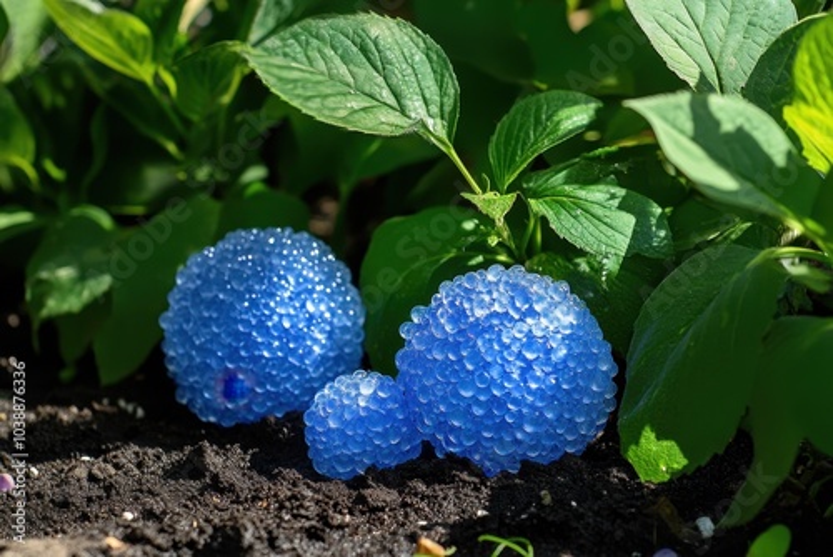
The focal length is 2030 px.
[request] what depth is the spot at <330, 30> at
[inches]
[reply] Somewhere near 27.5 in.
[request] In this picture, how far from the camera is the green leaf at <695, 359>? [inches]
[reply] Roughly 24.6 in.
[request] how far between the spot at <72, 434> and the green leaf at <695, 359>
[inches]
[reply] Looks like 10.1 in.
